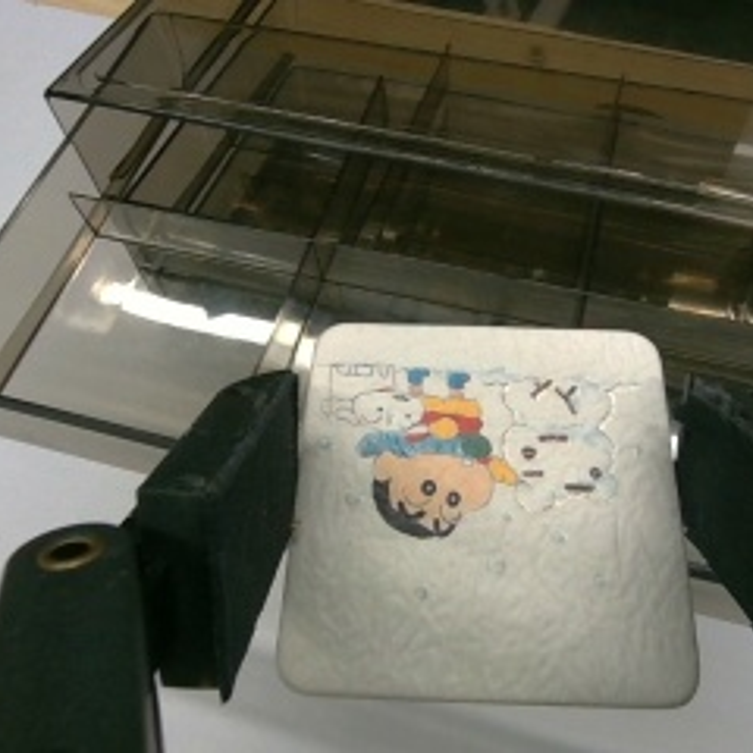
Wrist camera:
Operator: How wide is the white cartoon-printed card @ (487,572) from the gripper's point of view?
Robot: 5.1 cm
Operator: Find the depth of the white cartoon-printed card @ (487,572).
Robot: Somewhere near 8.8 cm.
